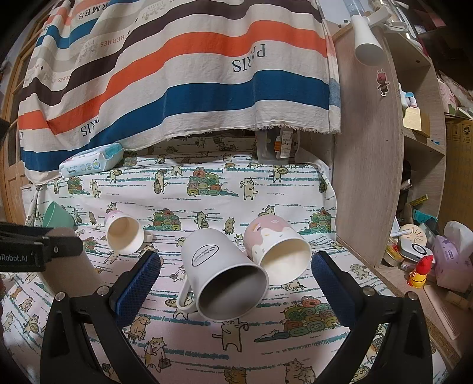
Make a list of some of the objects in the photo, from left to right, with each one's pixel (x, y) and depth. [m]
- wet wipes pack: [103, 158], 0.359 m
- small white mug: [124, 234], 0.330 m
- gray mug: [220, 282], 0.223 m
- pink and white cup: [270, 242], 0.225 m
- clear plastic container: [274, 144], 0.368 m

